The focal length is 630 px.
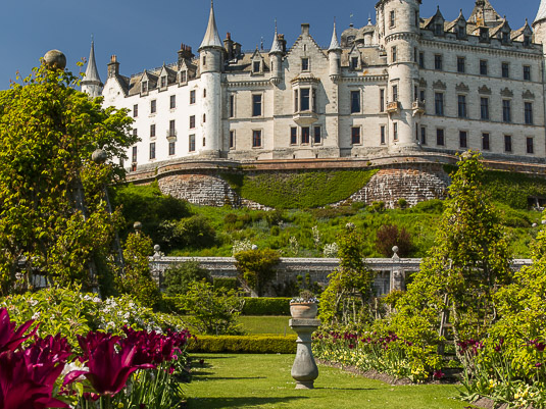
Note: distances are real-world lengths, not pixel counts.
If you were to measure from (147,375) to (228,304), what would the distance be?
64.3 ft

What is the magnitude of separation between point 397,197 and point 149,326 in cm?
4037

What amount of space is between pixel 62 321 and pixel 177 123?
164 ft

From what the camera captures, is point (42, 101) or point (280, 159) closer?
point (42, 101)

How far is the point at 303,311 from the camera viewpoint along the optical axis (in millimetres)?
10548

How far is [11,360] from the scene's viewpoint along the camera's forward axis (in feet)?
5.17

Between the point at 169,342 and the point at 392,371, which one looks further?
the point at 392,371

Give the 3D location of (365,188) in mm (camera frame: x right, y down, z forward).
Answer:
(6833, -1182, 48029)

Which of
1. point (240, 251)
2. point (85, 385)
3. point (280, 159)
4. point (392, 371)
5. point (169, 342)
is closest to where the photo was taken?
point (85, 385)

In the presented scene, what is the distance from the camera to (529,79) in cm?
5627

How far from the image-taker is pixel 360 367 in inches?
539

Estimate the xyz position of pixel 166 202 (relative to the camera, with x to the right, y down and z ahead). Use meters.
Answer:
(-7.16, -0.13, 42.00)

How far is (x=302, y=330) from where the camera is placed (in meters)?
10.4

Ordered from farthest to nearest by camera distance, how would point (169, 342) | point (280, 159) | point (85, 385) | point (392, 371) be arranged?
point (280, 159) > point (392, 371) > point (169, 342) > point (85, 385)

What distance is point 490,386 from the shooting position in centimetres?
879

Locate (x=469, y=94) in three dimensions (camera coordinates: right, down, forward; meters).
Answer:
(16.31, -9.15, 54.94)

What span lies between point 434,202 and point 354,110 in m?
11.8

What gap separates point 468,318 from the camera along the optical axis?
11642 millimetres

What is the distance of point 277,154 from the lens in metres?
51.7

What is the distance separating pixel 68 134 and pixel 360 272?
13231mm

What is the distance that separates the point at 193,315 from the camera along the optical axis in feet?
67.3

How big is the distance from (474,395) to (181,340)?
4.18m

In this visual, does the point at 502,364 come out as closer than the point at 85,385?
No
